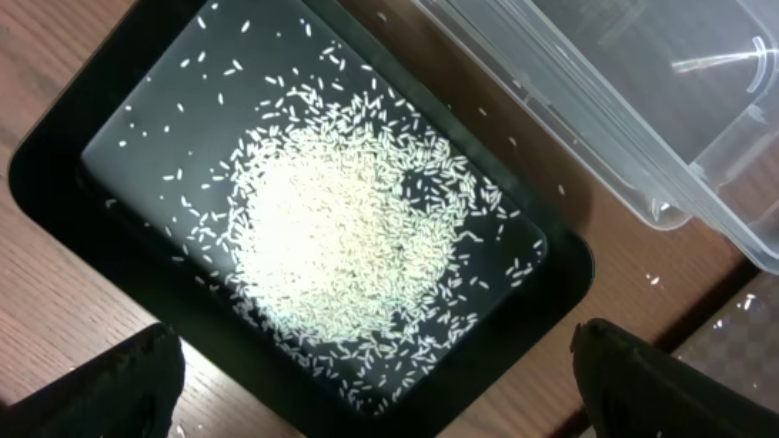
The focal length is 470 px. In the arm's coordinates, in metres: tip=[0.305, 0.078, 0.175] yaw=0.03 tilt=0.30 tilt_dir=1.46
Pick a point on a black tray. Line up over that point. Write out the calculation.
Black tray: at (59, 197)
Going straight down, the gripper lands at: (359, 191)
Error right in the image ≈ -0.169 m
Error up in the image ≈ -0.003 m
Image right, in the arm's axes = (cos(yaw), sin(yaw)) = (cos(0.03), sin(0.03)) = (1.000, 0.030)
Image up, in the arm's axes = (-sin(yaw), cos(yaw)) = (-0.030, 1.000)
Move = error right × image right + error up × image up = -0.169 × (1.000, 0.030) + (-0.003) × (-0.030, 1.000) = (-0.169, -0.008) m
Target = tip + move = (0.305, 0.078) + (-0.169, -0.008) = (0.136, 0.070) m
Distance to move = √((-0.169)² + (-0.008)²) = 0.169 m
Lined up to begin with (within 0.02 m)? 0.169 ≥ 0.02, so no
